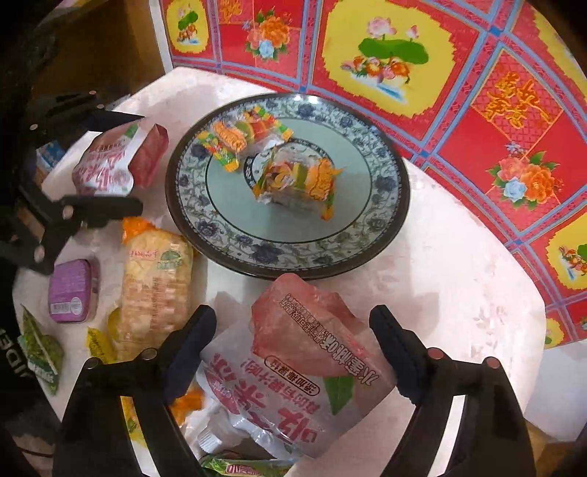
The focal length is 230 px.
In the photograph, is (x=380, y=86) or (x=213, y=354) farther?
(x=380, y=86)

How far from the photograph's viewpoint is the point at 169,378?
0.200ft

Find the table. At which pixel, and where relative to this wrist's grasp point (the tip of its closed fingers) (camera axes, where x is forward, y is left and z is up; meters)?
[459, 293], offset (0.005, -0.124, 0.001)

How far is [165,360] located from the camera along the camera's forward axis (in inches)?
2.58

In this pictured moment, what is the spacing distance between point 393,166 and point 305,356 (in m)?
0.15

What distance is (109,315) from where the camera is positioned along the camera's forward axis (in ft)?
0.37

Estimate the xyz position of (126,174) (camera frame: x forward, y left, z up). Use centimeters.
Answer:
(10.3, 10.1, 4.4)

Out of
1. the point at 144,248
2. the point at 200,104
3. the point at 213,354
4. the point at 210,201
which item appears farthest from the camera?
the point at 200,104

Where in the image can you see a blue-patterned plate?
(227, 231)

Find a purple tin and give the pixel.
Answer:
(72, 290)

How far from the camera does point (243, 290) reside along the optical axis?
130 millimetres

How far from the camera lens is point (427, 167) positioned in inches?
7.44

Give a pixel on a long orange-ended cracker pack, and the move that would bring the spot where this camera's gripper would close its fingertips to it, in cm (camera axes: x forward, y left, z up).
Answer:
(153, 286), offset (-3.0, 7.4, 1.5)

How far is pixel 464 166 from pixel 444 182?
0.105ft

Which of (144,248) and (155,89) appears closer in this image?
(144,248)

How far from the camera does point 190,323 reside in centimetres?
9.1

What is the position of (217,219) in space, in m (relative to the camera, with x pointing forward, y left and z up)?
(0.138, 0.049, 0.017)

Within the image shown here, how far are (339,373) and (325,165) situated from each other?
118mm

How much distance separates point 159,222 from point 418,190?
0.21 metres

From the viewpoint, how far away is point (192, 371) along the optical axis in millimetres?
77

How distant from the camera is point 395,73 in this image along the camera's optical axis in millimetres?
135
